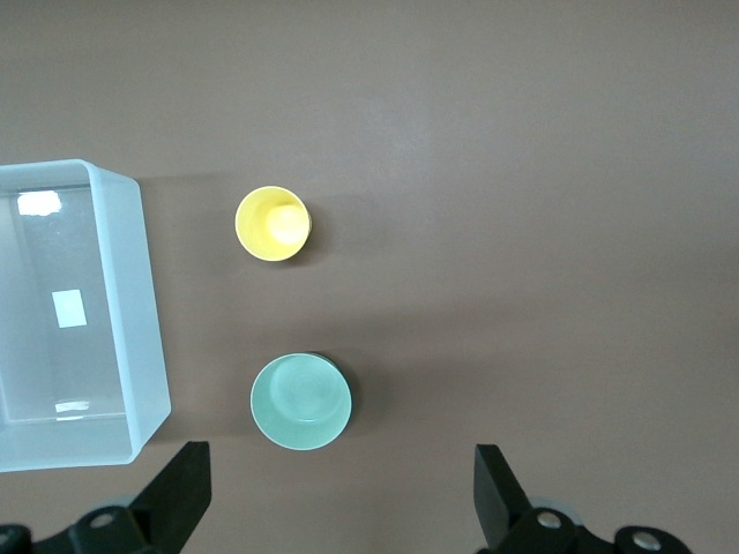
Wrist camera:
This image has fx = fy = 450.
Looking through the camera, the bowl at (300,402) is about 22.9 inches away.
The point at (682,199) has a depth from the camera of 20.9 inches.
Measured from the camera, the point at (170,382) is 22.9 inches away.
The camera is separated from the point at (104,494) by 24.0 inches.
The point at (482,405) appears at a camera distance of 22.7 inches.
